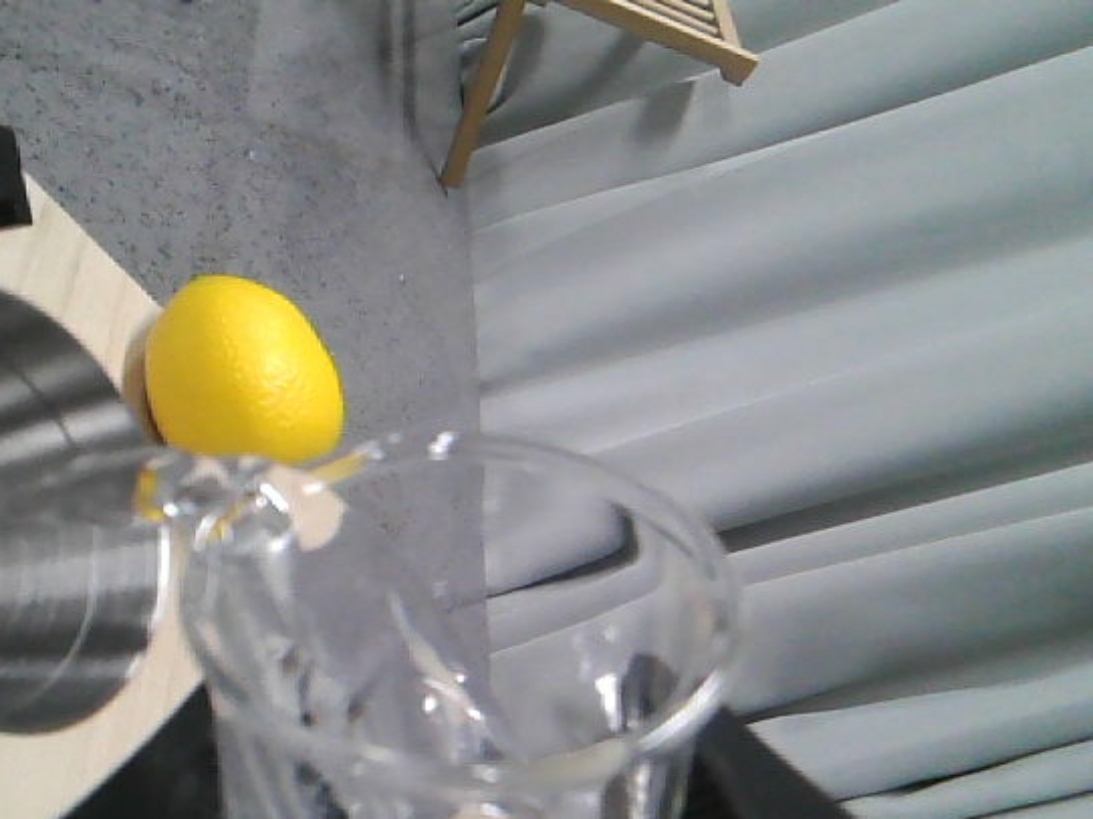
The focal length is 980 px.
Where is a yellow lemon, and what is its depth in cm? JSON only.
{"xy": [238, 368], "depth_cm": 33.1}
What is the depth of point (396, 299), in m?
0.687
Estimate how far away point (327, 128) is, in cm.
65.9
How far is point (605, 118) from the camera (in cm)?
89.7
